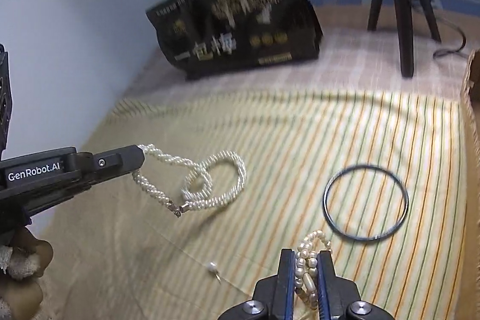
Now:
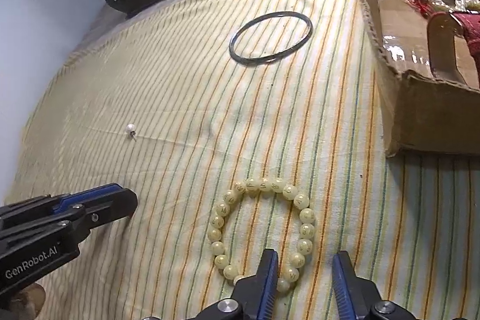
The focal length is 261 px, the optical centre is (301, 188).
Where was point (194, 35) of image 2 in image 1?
[278, 163]
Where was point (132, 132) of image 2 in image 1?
[216, 272]
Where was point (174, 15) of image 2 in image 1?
[248, 113]
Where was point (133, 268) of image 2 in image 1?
out of view
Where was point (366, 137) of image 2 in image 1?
out of view
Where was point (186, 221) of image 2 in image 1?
out of view
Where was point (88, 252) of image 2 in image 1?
out of view
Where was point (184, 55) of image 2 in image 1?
[268, 191]
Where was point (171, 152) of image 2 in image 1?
hidden
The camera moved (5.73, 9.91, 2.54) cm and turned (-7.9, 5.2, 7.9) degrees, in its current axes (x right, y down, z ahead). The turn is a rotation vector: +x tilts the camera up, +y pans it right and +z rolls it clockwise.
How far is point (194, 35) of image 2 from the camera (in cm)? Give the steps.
Same point in image 1: (278, 163)
Lens distortion: too large to triangulate
Depth by eye ≈ 21.0 cm
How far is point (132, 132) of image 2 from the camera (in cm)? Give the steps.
Same point in image 1: (216, 272)
Lens distortion: too large to triangulate
Depth by eye ≈ 18.2 cm
